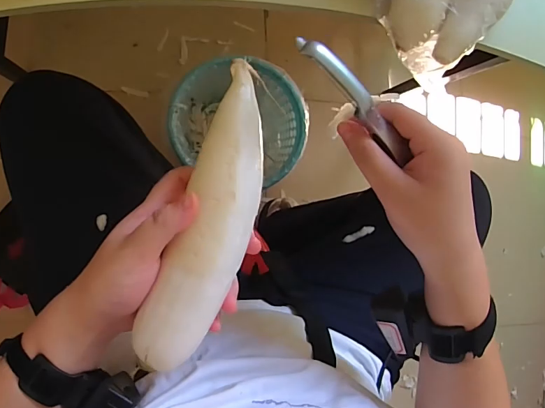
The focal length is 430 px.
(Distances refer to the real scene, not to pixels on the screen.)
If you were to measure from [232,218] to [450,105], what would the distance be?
1128mm

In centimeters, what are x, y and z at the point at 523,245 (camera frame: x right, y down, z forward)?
(89.6, 11.3, 130.9)

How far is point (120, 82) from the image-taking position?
98.2cm

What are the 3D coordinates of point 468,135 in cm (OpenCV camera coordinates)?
(60.9, -21.0, 119.9)

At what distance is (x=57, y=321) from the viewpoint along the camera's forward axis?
0.871ft

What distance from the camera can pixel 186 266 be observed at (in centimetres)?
26.5

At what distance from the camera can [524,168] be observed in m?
1.281

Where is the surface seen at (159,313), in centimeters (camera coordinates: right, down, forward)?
(-7.2, 7.2, 26.7)

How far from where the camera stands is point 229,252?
0.271 m

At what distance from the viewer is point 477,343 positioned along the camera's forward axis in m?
0.292

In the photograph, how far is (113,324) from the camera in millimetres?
282

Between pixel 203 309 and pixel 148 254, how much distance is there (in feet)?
0.167

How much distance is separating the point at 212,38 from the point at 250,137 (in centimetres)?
83.7

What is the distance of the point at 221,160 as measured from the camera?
27.3 cm

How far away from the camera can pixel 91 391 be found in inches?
11.13
